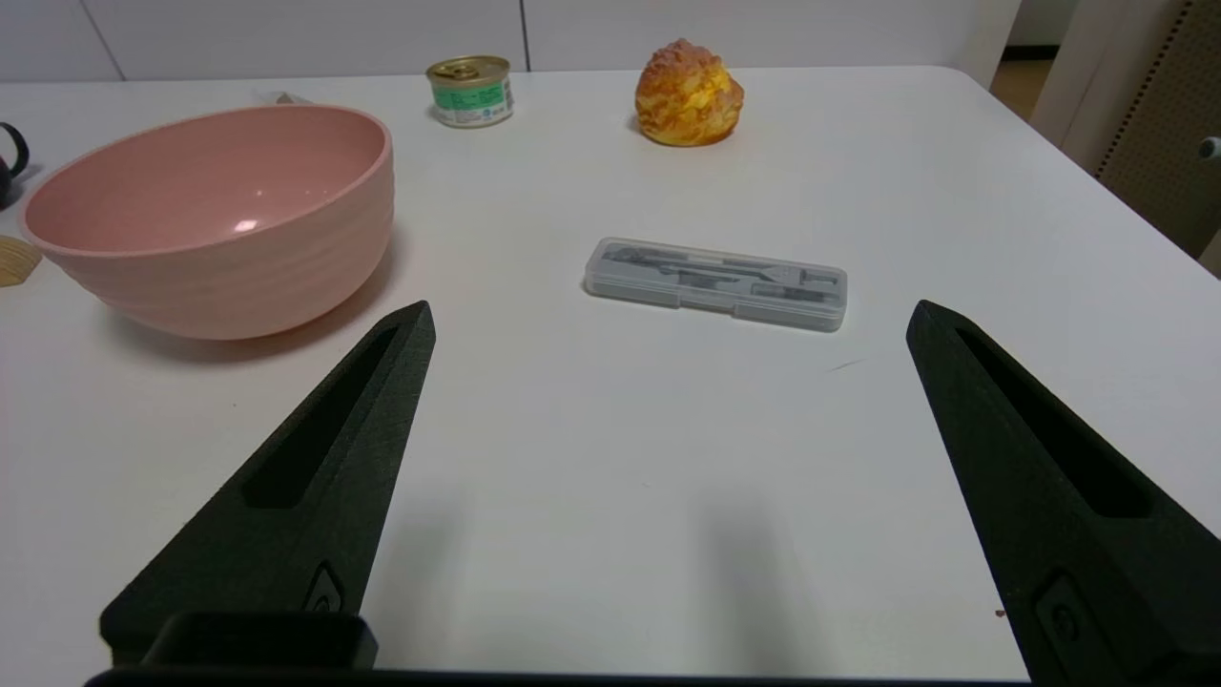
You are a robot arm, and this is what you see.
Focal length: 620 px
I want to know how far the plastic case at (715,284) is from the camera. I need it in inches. 12.0 inches.
